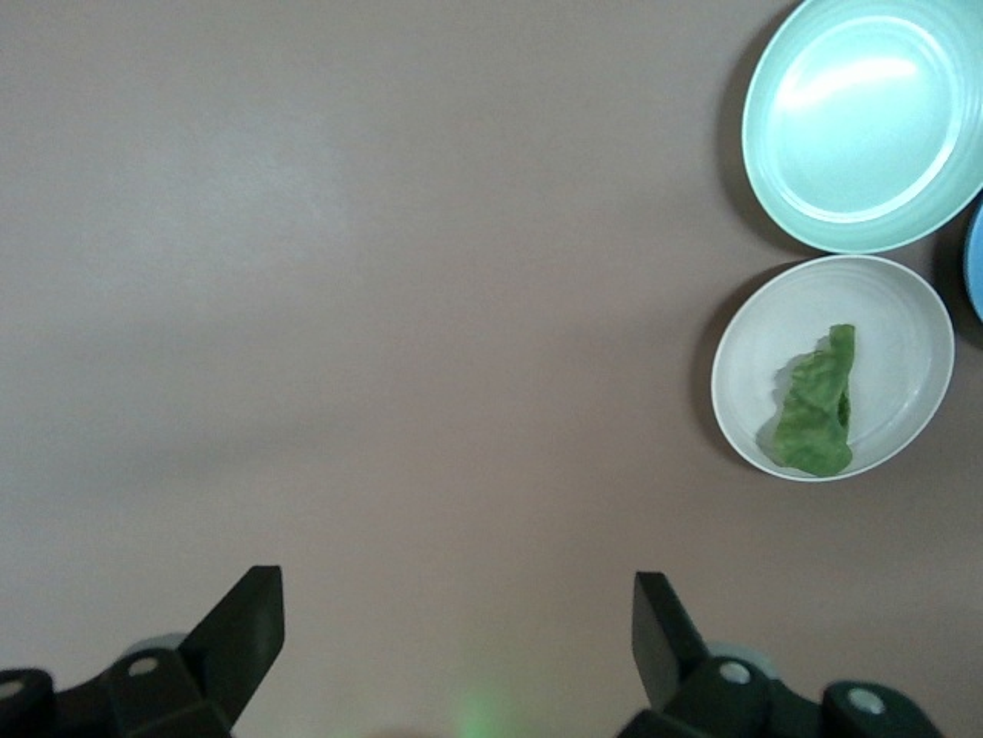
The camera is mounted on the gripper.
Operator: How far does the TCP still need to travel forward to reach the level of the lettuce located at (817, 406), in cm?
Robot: 32.5 centimeters
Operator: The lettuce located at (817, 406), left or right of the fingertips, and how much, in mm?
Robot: 274 millimeters right
